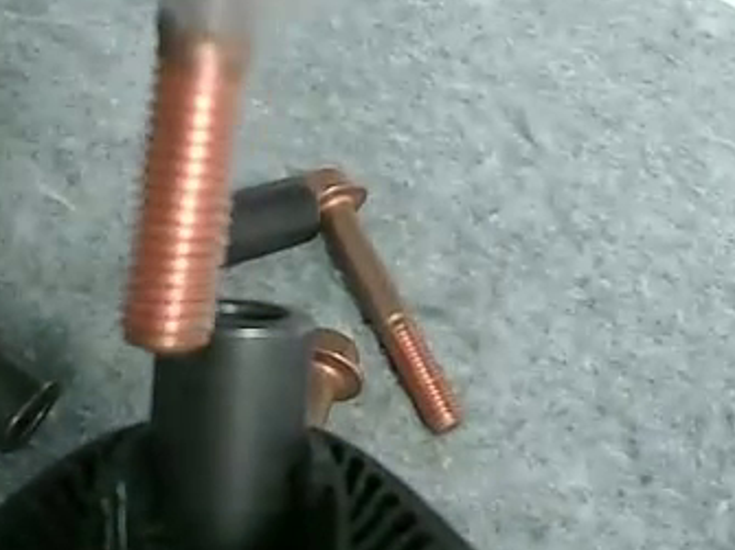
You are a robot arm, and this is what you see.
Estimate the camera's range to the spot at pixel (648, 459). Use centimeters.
approximately 26.1 centimeters
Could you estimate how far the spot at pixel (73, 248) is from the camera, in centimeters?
approximately 22.9 centimeters
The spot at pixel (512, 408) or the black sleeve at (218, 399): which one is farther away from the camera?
the spot at pixel (512, 408)
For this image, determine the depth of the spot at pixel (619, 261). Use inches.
approximately 12.1 inches
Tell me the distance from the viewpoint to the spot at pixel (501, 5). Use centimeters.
approximately 37.6 centimeters
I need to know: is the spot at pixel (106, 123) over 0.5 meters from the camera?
no
